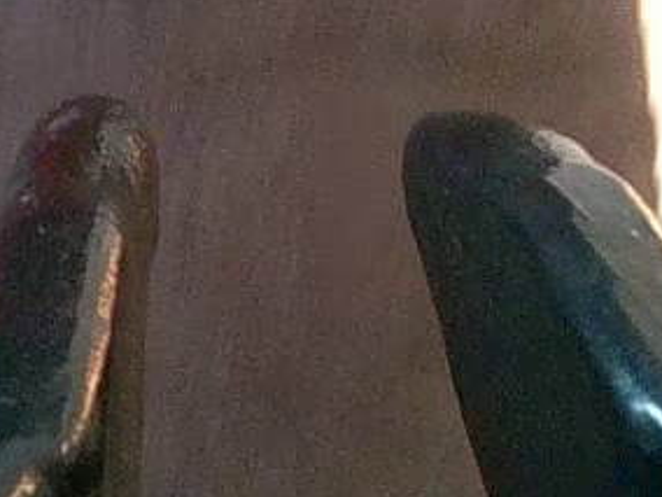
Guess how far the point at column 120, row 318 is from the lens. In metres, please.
0.066 m
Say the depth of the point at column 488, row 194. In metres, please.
0.078 m
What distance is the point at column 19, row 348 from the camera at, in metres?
0.059 m
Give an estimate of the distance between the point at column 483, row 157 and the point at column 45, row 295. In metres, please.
0.039 m
